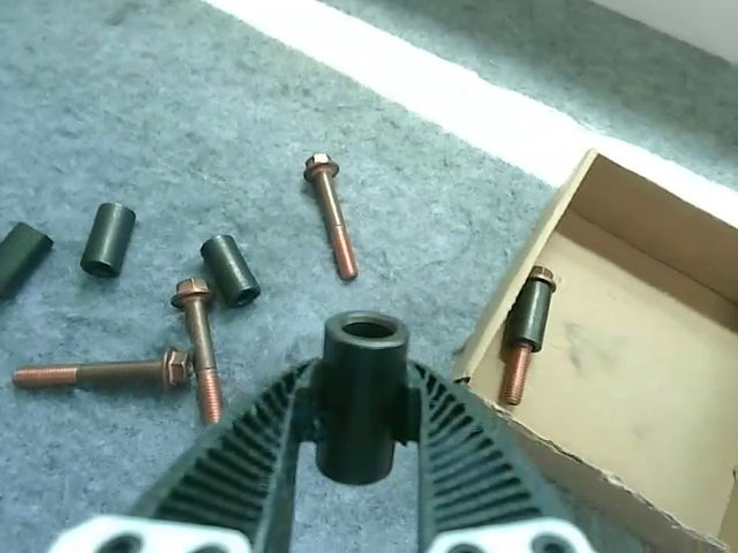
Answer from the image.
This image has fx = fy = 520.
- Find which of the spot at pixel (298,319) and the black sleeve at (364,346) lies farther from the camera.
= spot at pixel (298,319)
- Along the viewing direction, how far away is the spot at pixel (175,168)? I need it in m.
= 0.293
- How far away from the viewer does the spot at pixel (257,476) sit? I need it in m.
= 0.088
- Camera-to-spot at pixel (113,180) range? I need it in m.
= 0.284
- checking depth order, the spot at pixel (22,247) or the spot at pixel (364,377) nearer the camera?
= spot at pixel (364,377)
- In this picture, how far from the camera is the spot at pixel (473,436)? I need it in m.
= 0.097
